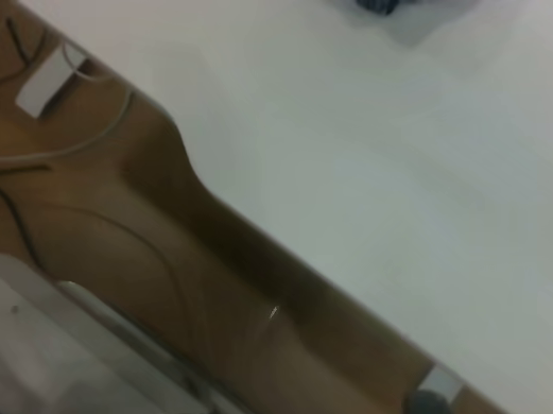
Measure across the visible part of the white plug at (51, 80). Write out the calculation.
Actual size ≈ 6.5 cm
Opposite edges: (38, 68), (61, 90)
Size in pixels = √((61 − 38)² + (90 − 68)²) = 32 px
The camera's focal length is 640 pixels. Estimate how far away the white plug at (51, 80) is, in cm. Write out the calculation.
Distance from the camera = focal length × actual size ÷ size in pixels = 640 × 6.5 ÷ 32 = 130.0 cm
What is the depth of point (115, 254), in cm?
121.8
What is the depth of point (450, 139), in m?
0.402
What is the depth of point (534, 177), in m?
0.396
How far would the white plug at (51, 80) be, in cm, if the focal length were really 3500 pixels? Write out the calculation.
Distance from the camera = focal length × actual size ÷ size in pixels = 3500 × 6.5 ÷ 32 = 710.9 cm
